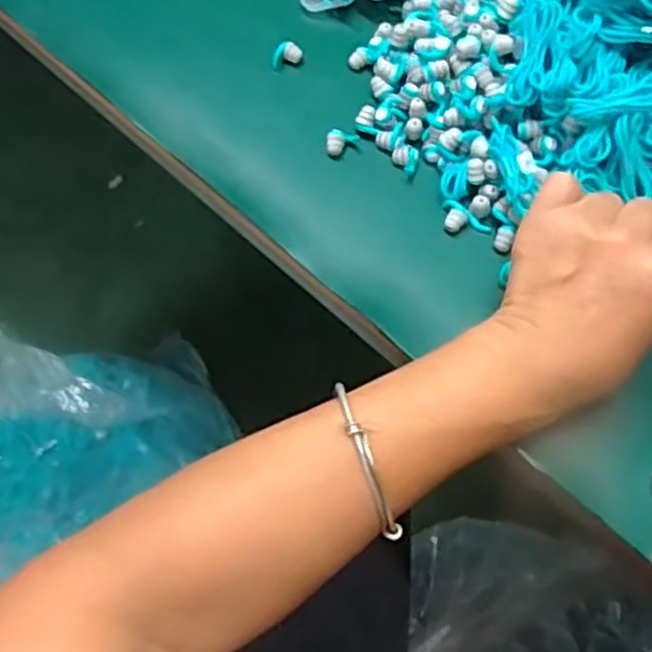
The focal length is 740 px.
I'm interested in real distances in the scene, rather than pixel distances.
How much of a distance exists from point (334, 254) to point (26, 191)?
1001mm

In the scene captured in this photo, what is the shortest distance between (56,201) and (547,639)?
988 millimetres

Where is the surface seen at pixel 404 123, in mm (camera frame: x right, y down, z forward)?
(46, -117, 422)

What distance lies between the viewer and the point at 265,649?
1.601ft

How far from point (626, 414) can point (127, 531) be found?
0.245 m

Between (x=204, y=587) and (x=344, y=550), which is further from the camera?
(x=344, y=550)

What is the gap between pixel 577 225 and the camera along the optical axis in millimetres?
328

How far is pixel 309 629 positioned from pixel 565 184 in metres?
0.333

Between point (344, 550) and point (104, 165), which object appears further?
point (104, 165)

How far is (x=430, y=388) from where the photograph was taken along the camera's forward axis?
31.9cm

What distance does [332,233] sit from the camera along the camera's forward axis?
0.408 metres

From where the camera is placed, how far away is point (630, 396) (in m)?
0.375

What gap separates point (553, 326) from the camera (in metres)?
0.323

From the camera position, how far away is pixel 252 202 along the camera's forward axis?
406mm

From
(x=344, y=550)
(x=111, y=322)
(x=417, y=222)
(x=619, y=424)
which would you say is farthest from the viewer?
(x=111, y=322)

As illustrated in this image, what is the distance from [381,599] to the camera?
1.719 feet

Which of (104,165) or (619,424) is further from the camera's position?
(104,165)

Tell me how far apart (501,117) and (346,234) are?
0.106m

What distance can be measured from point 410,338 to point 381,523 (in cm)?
10.7

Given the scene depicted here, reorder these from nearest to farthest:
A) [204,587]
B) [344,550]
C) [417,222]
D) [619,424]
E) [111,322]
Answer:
[204,587] → [344,550] → [619,424] → [417,222] → [111,322]

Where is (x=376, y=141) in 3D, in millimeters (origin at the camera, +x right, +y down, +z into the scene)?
(29, -108, 426)

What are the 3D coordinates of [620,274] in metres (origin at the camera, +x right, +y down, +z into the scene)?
(0.127, -0.023, 0.316)

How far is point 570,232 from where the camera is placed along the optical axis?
32.7 cm
